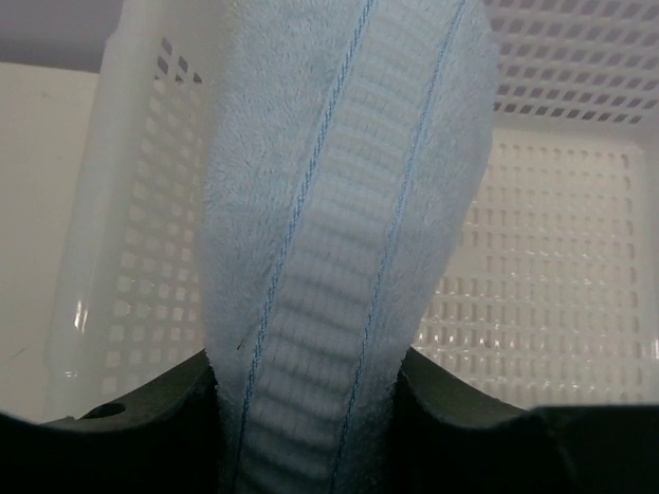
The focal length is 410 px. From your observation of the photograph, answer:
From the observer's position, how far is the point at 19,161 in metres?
0.276

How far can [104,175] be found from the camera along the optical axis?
6.57 inches

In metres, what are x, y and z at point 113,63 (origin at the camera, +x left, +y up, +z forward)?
(0.091, 0.077, 0.174)

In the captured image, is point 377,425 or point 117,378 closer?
point 377,425

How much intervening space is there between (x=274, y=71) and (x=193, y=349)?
0.542 ft

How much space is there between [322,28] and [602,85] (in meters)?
0.214

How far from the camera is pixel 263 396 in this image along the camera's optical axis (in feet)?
0.330

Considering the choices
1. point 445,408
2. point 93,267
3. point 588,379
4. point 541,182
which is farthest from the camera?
point 541,182

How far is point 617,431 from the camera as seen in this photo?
3.2cm

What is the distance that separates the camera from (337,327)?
0.337ft

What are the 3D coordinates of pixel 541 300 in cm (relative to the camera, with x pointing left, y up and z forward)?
(-13.4, -3.4, 25.7)

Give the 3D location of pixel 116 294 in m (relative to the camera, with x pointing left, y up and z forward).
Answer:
(0.088, -0.020, 0.171)

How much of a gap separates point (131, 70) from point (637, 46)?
249 mm

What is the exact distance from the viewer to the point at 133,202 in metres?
0.179

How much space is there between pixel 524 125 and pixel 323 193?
226mm

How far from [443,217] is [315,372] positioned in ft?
0.184

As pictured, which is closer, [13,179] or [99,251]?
[99,251]

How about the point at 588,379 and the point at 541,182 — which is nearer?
the point at 588,379

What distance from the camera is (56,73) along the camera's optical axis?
0.289 metres

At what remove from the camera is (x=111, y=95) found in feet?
0.565

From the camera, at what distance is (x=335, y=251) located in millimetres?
103

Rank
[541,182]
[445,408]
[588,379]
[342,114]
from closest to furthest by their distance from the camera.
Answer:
[445,408] < [342,114] < [588,379] < [541,182]

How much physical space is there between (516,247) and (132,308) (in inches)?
8.87
